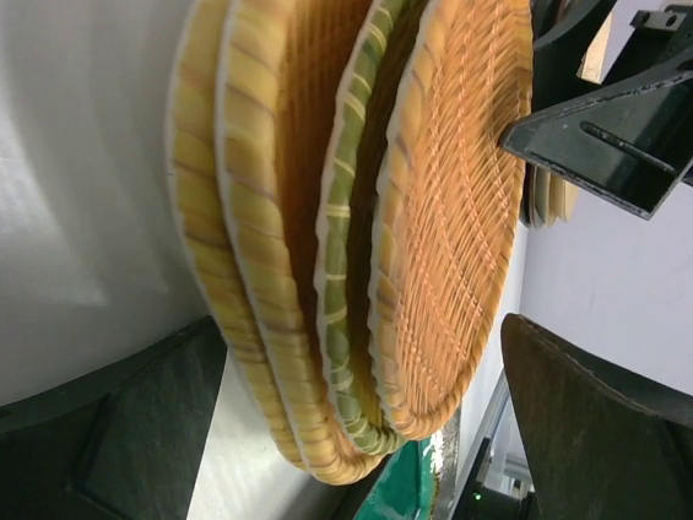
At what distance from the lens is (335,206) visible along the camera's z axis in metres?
0.10

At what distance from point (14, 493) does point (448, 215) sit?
16.0cm

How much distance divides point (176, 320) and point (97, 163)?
0.155 ft

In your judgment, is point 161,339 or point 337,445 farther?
point 337,445

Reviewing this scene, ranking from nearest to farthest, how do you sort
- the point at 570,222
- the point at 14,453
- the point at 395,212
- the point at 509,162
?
the point at 14,453
the point at 395,212
the point at 509,162
the point at 570,222

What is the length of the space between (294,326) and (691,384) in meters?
0.84

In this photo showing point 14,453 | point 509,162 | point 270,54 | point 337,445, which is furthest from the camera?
point 509,162

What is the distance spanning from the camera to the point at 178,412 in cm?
11.3

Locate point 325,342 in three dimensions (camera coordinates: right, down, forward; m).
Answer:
(-0.005, 0.019, 0.113)

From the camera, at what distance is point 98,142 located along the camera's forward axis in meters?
0.10

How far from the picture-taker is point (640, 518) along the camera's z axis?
0.07 meters

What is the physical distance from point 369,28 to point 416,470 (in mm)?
332

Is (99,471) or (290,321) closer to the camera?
(99,471)

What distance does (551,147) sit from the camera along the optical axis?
209 mm

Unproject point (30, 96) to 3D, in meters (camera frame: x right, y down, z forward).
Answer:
(-0.059, -0.031, 0.090)

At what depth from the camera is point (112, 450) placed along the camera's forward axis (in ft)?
0.28

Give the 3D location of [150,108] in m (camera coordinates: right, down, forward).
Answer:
(-0.046, -0.035, 0.113)

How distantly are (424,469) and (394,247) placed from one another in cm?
31.1

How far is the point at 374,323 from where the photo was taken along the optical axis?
0.12m

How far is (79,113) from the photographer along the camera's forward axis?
9.9 cm

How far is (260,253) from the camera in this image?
0.10 m

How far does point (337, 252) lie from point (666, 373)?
0.83 meters

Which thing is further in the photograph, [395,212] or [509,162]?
[509,162]
